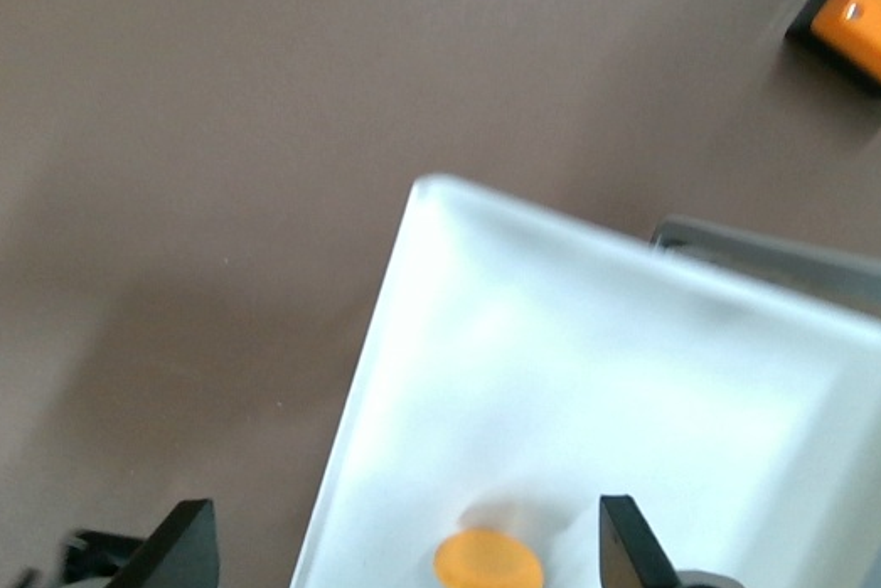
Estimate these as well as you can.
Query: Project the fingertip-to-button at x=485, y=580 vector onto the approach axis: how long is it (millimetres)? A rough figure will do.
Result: About 47 mm.
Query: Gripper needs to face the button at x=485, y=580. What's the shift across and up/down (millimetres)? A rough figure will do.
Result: 23 mm right, 49 mm down.
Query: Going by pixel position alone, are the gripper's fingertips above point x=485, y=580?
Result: Yes.
